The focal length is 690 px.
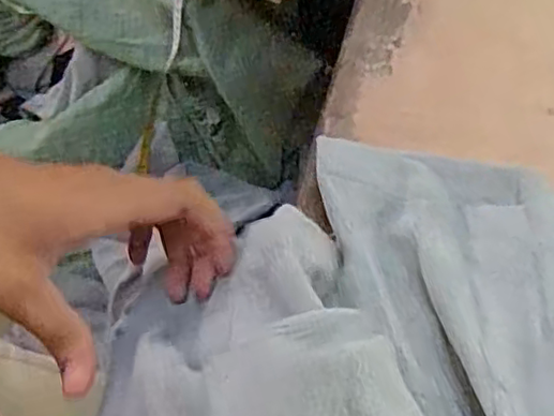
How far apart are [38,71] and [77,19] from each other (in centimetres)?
16.8

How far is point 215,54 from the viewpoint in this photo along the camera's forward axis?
733 millimetres

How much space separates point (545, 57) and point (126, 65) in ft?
1.622

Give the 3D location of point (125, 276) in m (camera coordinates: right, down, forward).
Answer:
(-0.080, 0.034, 0.363)

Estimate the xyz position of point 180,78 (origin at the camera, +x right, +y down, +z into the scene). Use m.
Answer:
(-0.111, -0.147, 0.761)

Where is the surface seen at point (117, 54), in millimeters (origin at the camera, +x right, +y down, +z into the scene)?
(-183, -176, 757)

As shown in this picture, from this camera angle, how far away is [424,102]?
38.7 cm

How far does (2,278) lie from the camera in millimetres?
293

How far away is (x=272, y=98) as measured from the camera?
78.1 cm

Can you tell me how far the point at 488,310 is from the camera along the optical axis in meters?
0.300

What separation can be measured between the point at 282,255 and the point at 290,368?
0.069 meters

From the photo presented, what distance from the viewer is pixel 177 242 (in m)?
0.360

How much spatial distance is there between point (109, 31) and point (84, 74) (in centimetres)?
6.8

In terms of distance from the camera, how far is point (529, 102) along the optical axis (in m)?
0.386

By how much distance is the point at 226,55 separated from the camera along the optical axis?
735mm

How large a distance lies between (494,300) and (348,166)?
8.8 cm

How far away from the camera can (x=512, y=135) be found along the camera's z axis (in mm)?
380
